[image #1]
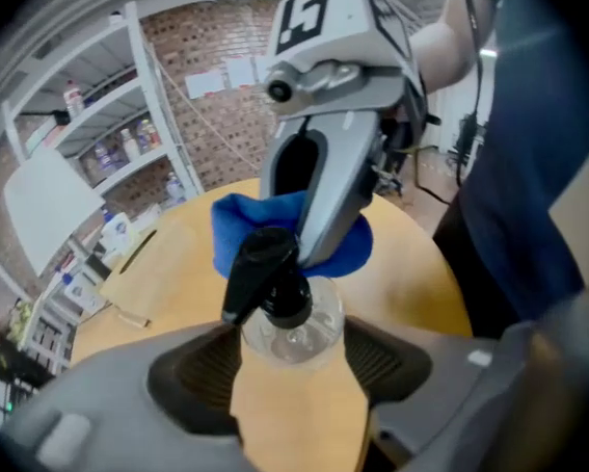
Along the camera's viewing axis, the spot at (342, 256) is 12 cm out.
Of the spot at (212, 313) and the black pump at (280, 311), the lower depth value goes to the black pump at (280, 311).
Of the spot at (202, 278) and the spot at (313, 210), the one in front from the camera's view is the spot at (313, 210).
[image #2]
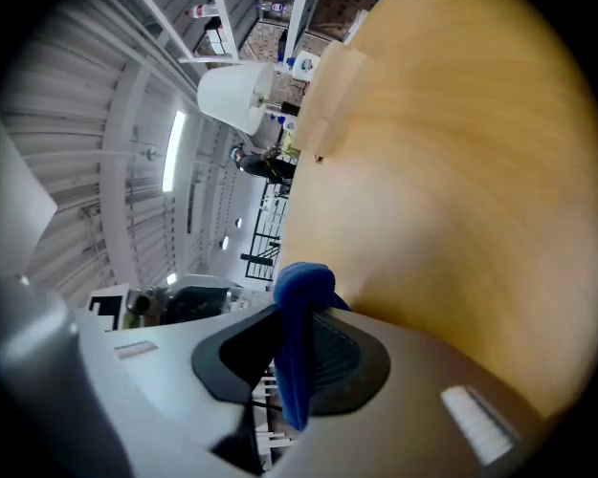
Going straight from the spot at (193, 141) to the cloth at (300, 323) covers 371 cm.
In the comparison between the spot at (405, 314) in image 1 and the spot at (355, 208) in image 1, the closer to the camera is the spot at (355, 208) in image 1.
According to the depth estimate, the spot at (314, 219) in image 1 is 10 cm from the camera.
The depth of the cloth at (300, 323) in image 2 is 10 cm.
